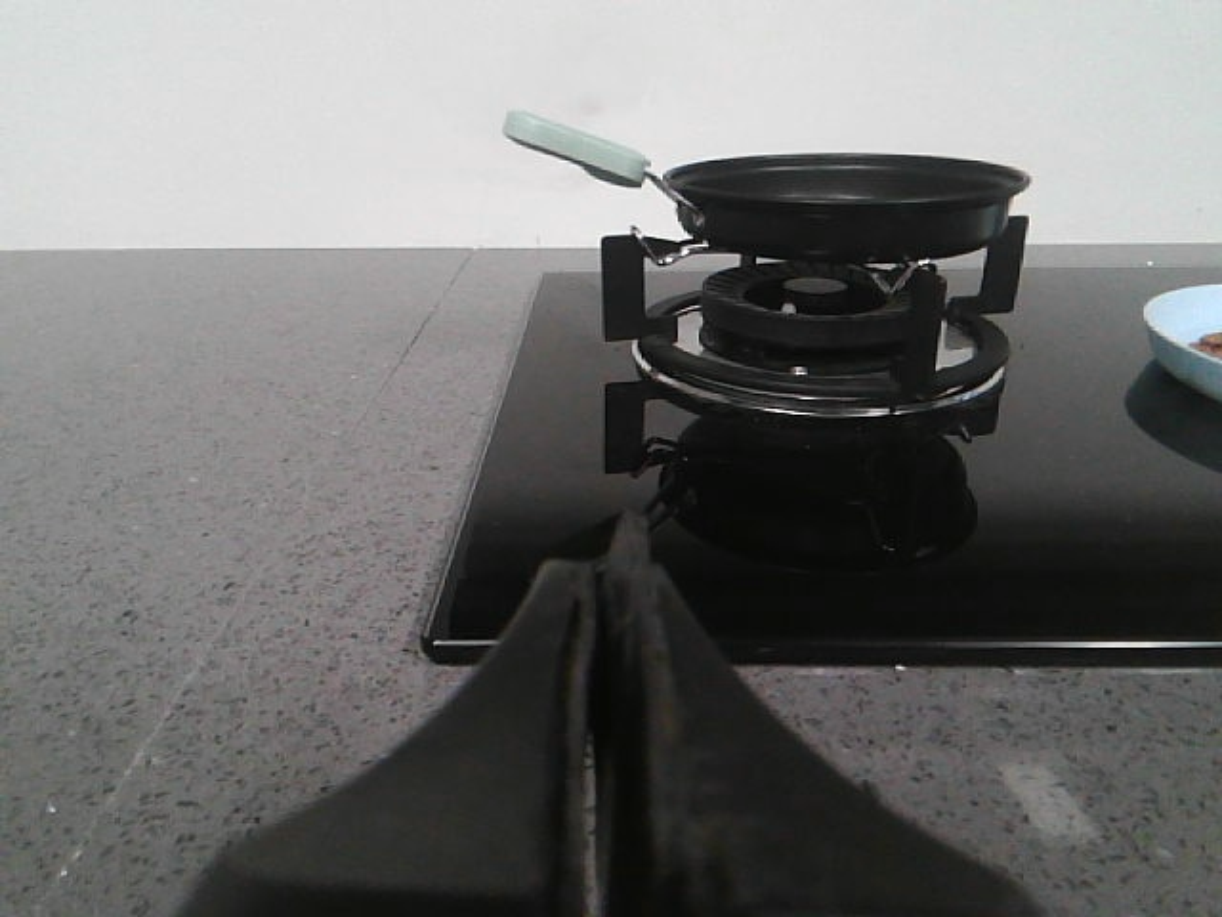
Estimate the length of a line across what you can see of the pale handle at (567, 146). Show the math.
Real size ≈ 7.0 cm
Edges: (505, 123), (655, 179)
Size in the image = √((655 − 505)² + (179 − 123)²) = 160 px
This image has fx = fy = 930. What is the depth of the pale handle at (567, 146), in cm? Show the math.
Distance = focal length × real size ÷ size in the image = 930 × 7.0 ÷ 160 = 40.7 cm
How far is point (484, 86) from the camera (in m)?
0.678
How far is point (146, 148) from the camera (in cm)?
69.4
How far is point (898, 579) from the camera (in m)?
0.280
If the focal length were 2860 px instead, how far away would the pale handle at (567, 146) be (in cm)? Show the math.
Distance = focal length × real size ÷ size in the image = 2860 × 7.0 ÷ 160 = 125.1 cm
